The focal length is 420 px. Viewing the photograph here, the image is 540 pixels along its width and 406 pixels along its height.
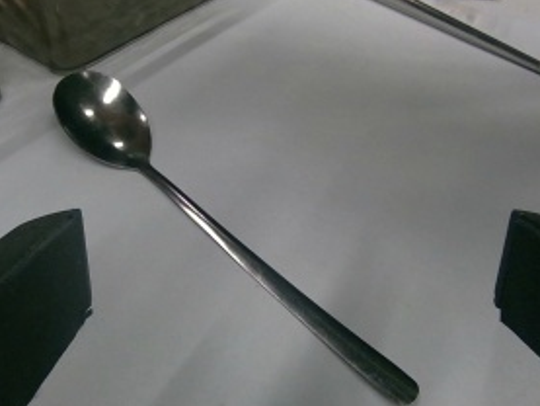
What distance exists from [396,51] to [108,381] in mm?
262

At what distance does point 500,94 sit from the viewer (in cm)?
27.3

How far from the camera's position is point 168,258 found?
15.7 centimetres

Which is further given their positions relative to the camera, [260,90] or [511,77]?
[511,77]

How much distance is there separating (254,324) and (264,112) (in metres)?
0.117

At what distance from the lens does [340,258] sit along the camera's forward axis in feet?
0.562

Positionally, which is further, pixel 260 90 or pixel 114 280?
pixel 260 90

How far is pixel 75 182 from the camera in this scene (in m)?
0.172

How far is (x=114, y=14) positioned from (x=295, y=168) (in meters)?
0.126

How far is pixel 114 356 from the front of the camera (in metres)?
0.132

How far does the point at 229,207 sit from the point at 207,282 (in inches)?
1.42

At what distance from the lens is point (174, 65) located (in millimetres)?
235

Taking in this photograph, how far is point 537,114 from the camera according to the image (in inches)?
10.46

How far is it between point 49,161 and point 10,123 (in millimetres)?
31

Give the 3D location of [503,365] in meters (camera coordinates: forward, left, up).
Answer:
(0.154, -0.083, -0.058)

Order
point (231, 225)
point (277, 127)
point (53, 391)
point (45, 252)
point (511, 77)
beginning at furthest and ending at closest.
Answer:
point (511, 77)
point (277, 127)
point (231, 225)
point (53, 391)
point (45, 252)

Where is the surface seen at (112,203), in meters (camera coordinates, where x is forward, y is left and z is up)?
(0.169, 0.064, 0.000)

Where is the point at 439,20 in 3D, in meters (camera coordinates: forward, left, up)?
(0.323, -0.128, 0.139)

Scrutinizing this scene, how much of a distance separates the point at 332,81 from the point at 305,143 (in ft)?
0.204

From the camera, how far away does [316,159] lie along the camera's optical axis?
20.6 centimetres

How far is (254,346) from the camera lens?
14.2 centimetres

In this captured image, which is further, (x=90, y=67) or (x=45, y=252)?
(x=90, y=67)

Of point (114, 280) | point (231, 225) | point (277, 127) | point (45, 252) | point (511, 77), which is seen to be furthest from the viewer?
point (511, 77)
